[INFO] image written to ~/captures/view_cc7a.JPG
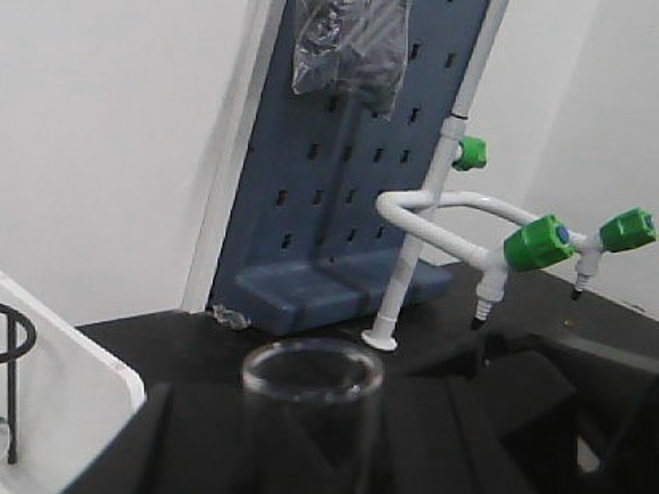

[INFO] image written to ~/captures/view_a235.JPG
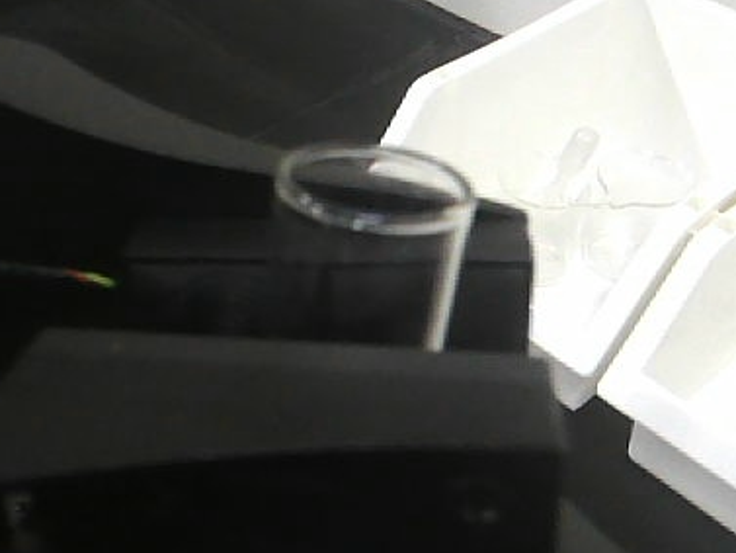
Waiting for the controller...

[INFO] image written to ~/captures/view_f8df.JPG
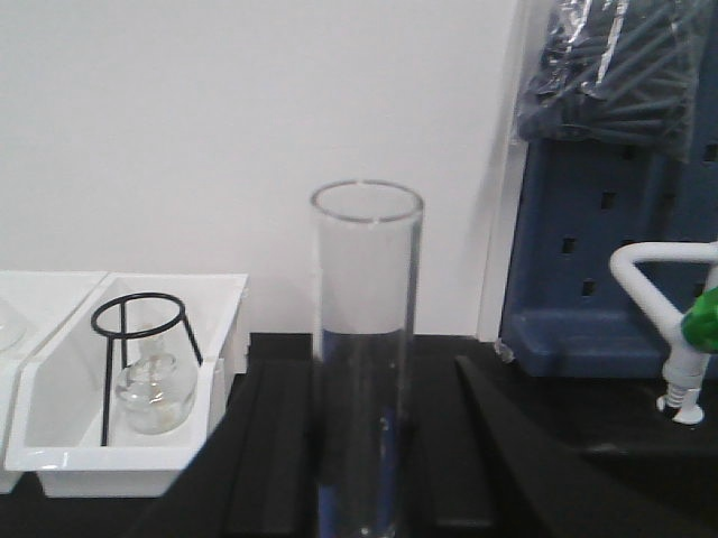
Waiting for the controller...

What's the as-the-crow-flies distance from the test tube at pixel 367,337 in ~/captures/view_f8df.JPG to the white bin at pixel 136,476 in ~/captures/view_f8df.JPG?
43.9 cm
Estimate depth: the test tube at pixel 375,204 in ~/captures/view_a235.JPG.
10.1 cm
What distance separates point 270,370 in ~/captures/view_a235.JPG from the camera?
7.7 cm
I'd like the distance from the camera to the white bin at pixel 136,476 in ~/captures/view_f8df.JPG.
46.1 cm
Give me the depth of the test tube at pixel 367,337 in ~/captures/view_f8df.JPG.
9.9 cm
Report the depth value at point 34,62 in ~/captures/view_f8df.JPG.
59.7 cm
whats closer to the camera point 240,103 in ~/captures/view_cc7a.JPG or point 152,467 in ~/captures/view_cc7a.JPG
point 152,467 in ~/captures/view_cc7a.JPG
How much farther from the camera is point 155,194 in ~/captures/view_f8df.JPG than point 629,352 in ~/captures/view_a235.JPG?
24.7 cm
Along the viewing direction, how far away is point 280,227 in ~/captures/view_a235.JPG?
10.1 cm
